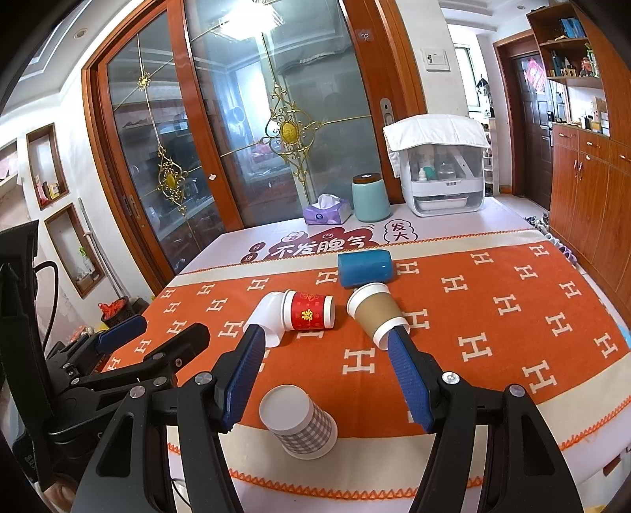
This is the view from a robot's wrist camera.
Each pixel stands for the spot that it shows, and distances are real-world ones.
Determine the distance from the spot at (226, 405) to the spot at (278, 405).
Roughly 0.166 meters in a straight line.
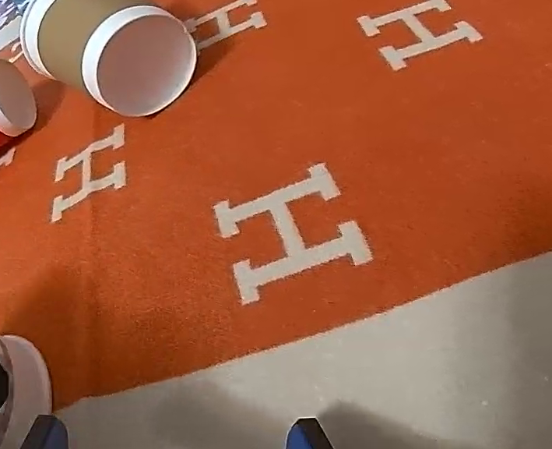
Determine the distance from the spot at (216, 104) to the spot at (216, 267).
Roughly 0.086 meters in a straight line.
